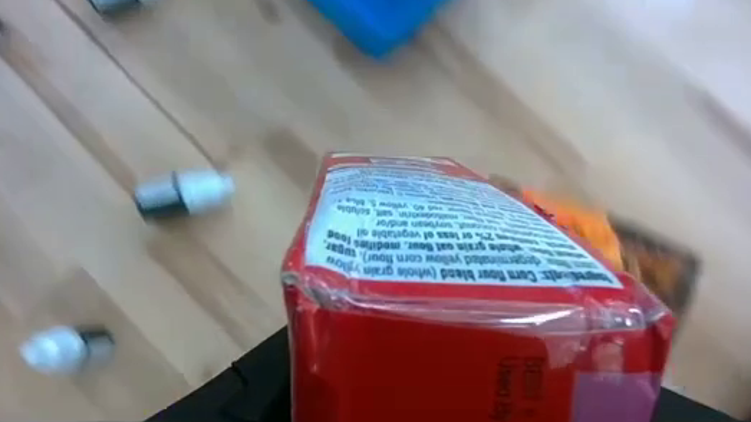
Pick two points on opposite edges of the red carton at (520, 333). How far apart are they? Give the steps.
Actual size ≈ 4.3 cm
Edge pixels: (289, 333), (671, 333)
Size in pixels = 671 − 289 = 382 px
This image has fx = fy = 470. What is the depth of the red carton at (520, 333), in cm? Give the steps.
Distance = focal length × actual size / size in pixels = 470 × 4.3 / 382 = 5.3 cm
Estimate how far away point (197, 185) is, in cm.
23.5
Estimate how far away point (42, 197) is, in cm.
25.1
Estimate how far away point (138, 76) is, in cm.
25.7
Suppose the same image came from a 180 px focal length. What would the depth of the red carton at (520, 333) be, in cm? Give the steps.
Distance = focal length × actual size / size in pixels = 180 × 4.3 / 382 = 2.0 cm
